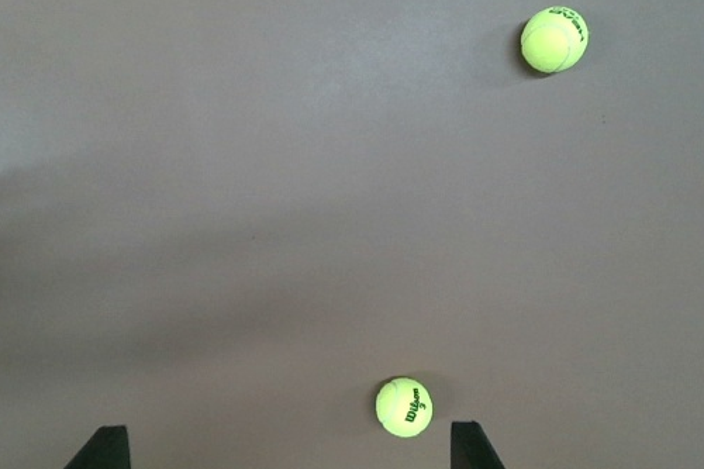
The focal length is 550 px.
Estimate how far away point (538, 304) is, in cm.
67.3
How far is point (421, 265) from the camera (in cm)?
66.2
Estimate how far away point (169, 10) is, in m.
0.603
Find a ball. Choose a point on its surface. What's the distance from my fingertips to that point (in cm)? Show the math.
Where the fingertips would meet: at (291, 431), depth ≈ 16.4 cm
Ball: at (556, 34), depth ≈ 55.6 cm
Ahead = object depth − fingertip depth = 55.6 − 16.4 = 39.2 cm
Right of the fingertips ≈ 24.7 cm
Down from the fingertips ≈ -26.4 cm
Straight-line distance = √(ahead² + right² + down²) = √(39.2² + 24.7² + (-26.4)²) = 53.3 cm
